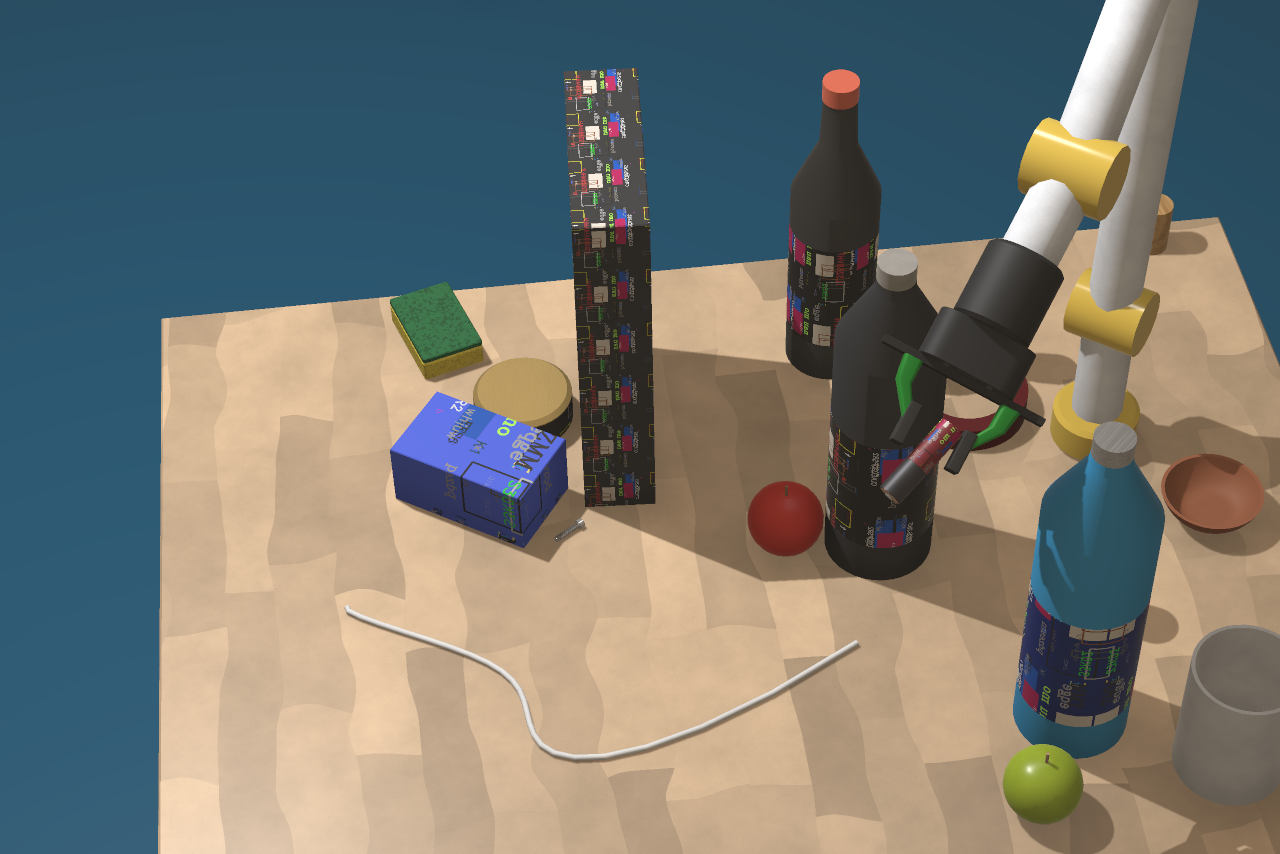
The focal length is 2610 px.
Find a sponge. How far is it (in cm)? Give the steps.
Location: (436, 330)
Endpoints: (407, 346), (465, 313)
Apparent span = √((465 - 407)² + (346 - 313)²) = 67 px
Actual span ≈ 6.2 cm
Depth = focal length × actual span / apparent span = 2610 × 6.2 / 67 = 241.5 cm
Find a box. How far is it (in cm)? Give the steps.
Location: (611, 285)
Endpoints: (602, 70), (624, 504)
Apparent span = √((624 - 602)² + (504 - 70)²) = 435 px
Actual span ≈ 36.2 cm
Depth = focal length × actual span / apparent span = 2610 × 36.2 / 435 = 217.2 cm
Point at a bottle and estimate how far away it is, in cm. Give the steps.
Location: (868, 423)
Endpoints: (830, 411), (942, 417)
Apparent span = √((942 - 830)² + (417 - 411)²) = 112 px
Actual span ≈ 8.6 cm
Depth = focal length × actual span / apparent span = 2610 × 8.6 / 112 = 200.4 cm
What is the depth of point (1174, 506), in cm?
216.3
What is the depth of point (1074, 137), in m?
1.806
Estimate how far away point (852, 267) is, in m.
2.194
